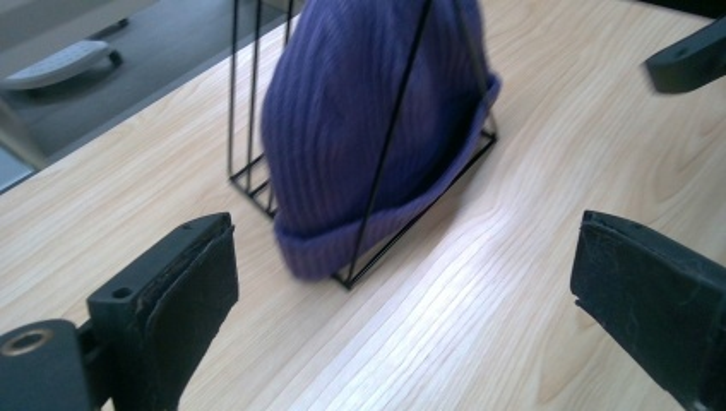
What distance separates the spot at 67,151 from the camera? 1270 mm
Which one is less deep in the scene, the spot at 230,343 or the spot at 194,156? the spot at 230,343
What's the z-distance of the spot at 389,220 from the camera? 246 mm
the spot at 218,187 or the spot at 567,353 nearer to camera the spot at 567,353
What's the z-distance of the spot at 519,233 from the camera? 280 mm
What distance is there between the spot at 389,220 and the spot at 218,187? 180 mm
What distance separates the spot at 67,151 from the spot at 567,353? 1573 mm
